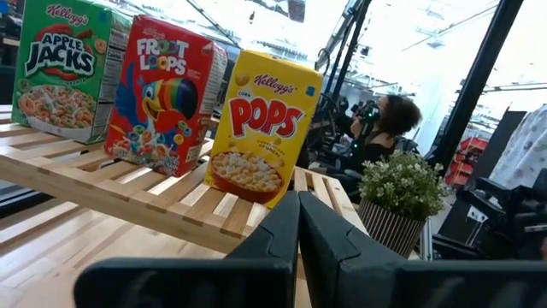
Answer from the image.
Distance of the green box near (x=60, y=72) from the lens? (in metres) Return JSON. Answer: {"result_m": 0.229}
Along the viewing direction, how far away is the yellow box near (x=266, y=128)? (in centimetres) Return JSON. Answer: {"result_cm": 22.8}
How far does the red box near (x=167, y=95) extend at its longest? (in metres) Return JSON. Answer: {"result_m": 0.118}
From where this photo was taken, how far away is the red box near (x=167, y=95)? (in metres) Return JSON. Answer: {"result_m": 0.223}
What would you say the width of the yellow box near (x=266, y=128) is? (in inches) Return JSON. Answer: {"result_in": 2.8}
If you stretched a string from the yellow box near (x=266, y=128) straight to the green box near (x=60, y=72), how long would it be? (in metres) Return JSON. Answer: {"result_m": 0.179}
